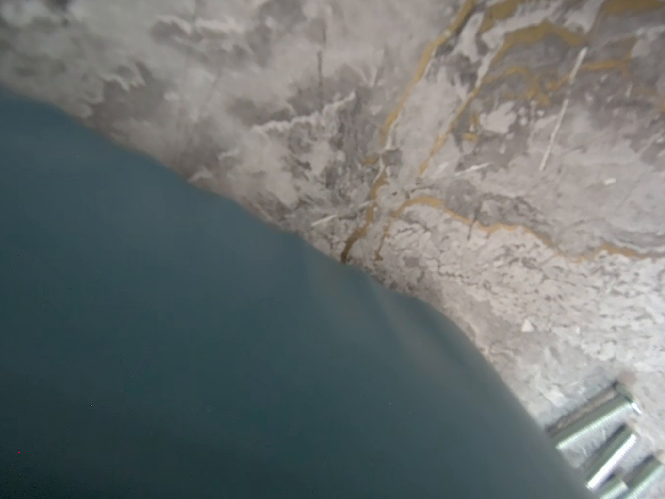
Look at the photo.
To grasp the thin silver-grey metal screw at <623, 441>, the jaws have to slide right.
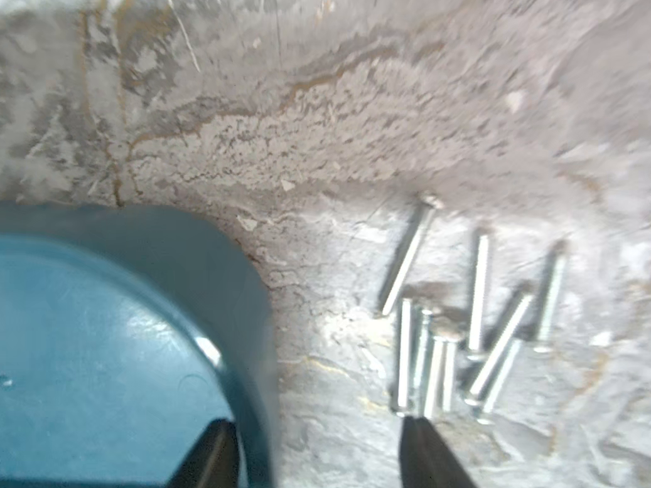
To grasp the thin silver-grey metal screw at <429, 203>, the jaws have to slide right.
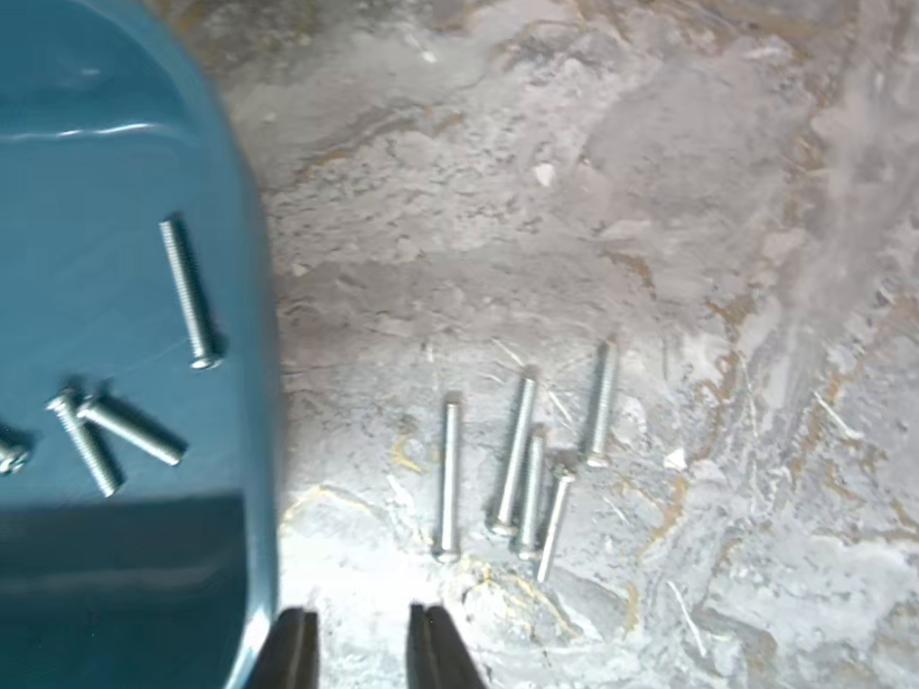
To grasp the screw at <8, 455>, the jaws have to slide left.
